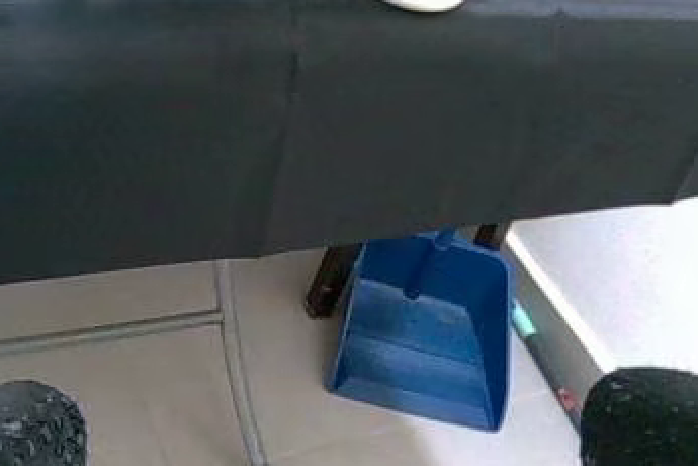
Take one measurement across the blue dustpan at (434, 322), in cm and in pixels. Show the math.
Physical size: about 20.5 cm
Opposite edges: (349, 302), (508, 341)
Size in the image = sqrt((508 - 349)^2 + (341 - 302)^2) = 164 px
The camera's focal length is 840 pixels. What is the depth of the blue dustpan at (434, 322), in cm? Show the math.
Distance from the camera = focal length * physical size / size in the image = 840 * 20.5 / 164 = 105.0 cm
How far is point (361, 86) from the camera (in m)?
0.322
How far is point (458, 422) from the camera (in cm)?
104.2
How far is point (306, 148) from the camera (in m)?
0.332
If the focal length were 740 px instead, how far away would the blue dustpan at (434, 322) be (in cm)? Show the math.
Distance from the camera = focal length * physical size / size in the image = 740 * 20.5 / 164 = 92.5 cm
